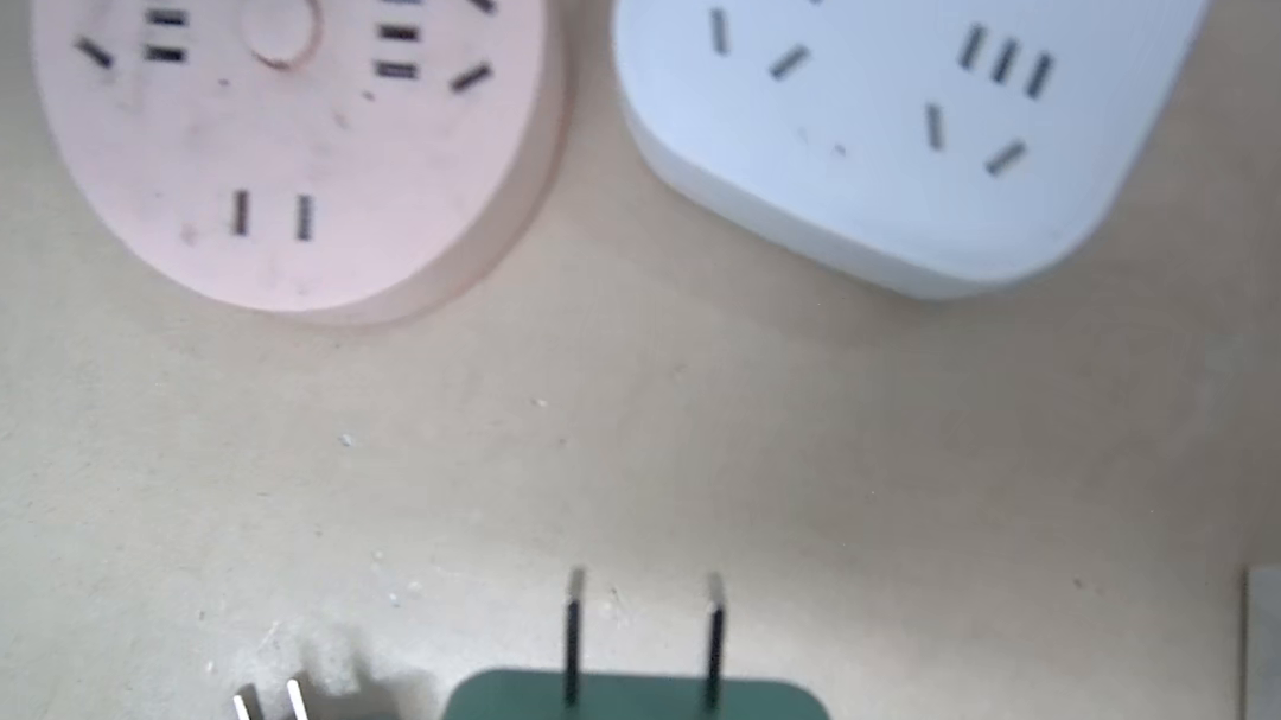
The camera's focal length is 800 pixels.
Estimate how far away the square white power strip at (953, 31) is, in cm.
13.9
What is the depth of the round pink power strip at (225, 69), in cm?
15.5
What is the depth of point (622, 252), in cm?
17.8
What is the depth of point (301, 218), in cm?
15.4
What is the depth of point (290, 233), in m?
0.154
